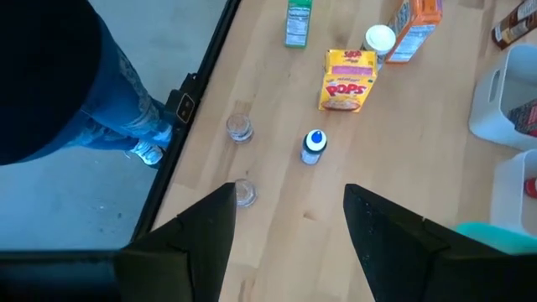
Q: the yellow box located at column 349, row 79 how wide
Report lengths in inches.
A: That'd be about 2.8in.
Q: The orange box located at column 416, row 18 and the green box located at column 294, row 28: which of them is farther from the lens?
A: Farther: the green box
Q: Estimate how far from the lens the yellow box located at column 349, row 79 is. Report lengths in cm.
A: The camera is 38.8cm from the yellow box located at column 349, row 79.
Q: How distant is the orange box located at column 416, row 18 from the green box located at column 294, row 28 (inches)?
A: ~7.5in
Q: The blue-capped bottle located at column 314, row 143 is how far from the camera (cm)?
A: Close to 37.9cm.
